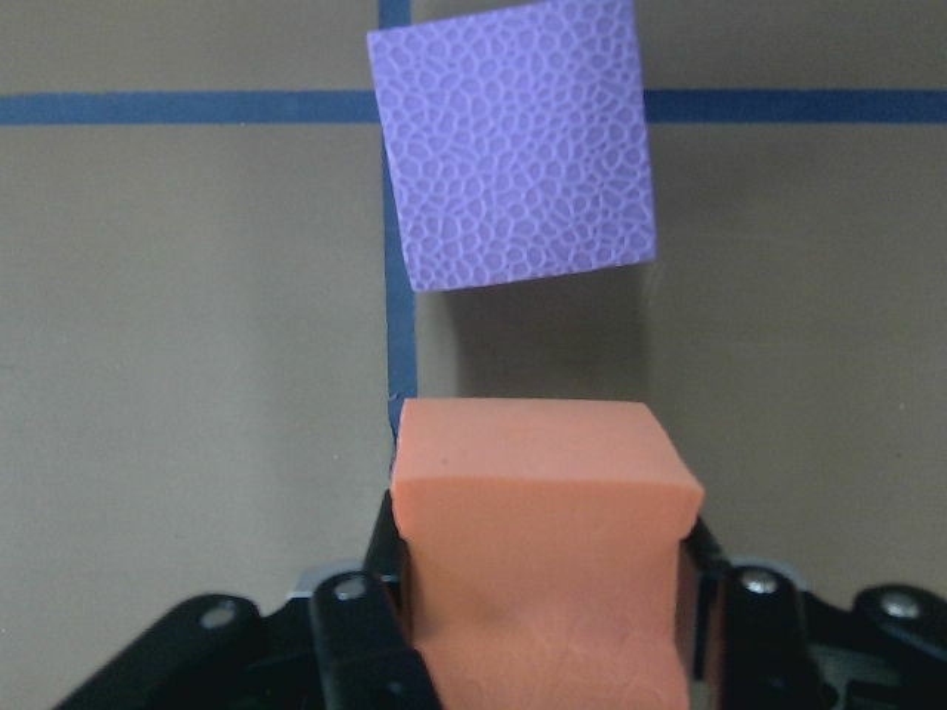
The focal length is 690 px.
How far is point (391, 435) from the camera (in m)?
0.243
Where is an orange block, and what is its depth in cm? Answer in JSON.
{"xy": [540, 549], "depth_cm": 13.2}
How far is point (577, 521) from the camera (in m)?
0.131
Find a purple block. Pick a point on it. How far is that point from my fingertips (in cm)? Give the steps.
Where the fingertips would meet: pixel (535, 520), depth ≈ 15.9 cm
Purple block: pixel (514, 144), depth ≈ 15.3 cm
Ahead = object depth − fingertip depth = 15.3 − 15.9 = -0.6 cm
Right of the fingertips ≈ -0.5 cm
Down from the fingertips ≈ -8.5 cm
Total distance = √(ahead² + right² + down²) = √((-0.6)² + (-0.5)² + (-8.5)²) = 8.5 cm
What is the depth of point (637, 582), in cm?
13.3
